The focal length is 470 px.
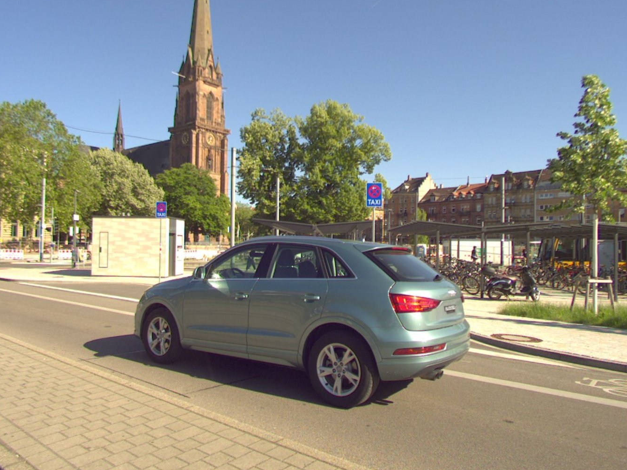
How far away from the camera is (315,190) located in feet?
211

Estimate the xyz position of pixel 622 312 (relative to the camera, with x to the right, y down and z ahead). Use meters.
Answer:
(7.12, 1.74, 11.32)

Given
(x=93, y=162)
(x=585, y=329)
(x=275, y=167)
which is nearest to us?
(x=585, y=329)

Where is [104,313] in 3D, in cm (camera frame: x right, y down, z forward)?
(-470, 173, 1022)

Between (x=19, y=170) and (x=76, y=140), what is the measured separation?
31.9 feet

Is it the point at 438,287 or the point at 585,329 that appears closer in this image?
the point at 438,287

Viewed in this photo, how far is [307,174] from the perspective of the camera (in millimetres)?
69636

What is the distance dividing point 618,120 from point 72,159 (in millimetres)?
63266

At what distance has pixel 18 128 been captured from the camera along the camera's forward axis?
197 feet

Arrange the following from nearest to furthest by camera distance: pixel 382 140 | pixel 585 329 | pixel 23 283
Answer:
pixel 585 329 < pixel 23 283 < pixel 382 140

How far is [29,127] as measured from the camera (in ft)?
196

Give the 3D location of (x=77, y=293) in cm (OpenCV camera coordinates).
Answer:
(-787, 191, 1508)

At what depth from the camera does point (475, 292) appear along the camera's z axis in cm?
402

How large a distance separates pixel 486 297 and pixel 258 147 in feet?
202

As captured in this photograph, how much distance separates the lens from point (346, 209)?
58023 mm

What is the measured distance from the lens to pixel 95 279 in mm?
21319

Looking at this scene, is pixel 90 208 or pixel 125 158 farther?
pixel 125 158

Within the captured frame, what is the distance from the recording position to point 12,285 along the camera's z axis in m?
18.2

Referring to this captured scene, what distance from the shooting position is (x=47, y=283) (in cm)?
1852

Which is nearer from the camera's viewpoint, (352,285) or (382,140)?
(352,285)

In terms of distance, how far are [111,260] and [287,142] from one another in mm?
50325

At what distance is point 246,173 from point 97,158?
85.8 ft

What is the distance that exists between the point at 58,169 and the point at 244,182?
82.2 ft
